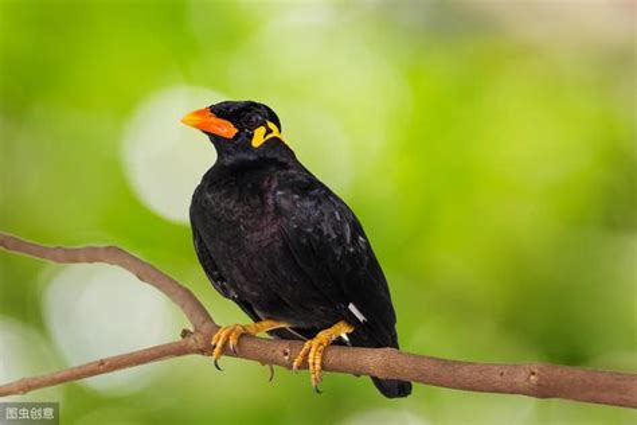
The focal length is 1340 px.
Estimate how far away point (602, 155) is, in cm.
102.4
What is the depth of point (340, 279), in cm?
88.4
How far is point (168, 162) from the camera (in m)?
0.991
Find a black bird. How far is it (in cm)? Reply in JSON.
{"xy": [284, 244], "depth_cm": 88.2}
